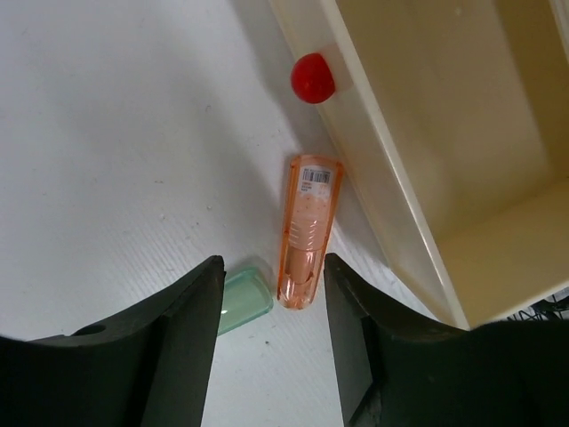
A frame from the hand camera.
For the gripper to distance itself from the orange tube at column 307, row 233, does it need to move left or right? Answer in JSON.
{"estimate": "left"}
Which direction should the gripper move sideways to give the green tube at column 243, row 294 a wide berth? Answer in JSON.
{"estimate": "right"}
